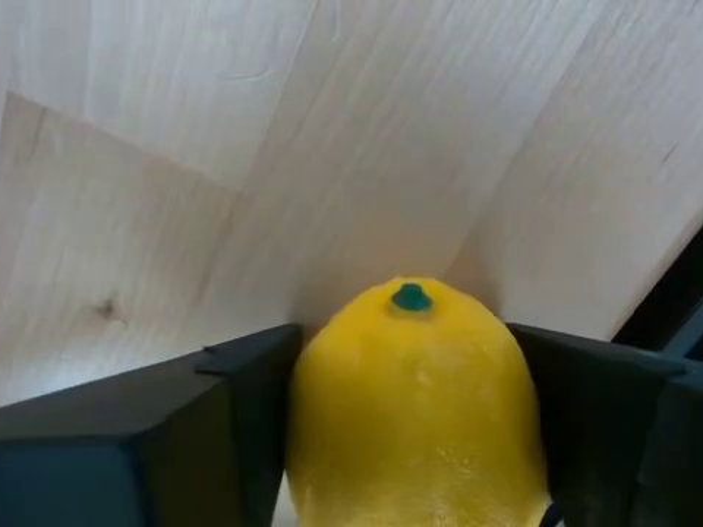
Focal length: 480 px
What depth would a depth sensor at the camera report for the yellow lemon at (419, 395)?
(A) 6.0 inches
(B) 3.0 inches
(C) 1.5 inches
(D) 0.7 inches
(B)
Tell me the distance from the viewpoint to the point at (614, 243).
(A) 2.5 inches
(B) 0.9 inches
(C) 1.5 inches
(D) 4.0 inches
(D)
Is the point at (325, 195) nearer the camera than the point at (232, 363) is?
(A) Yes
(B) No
(B)
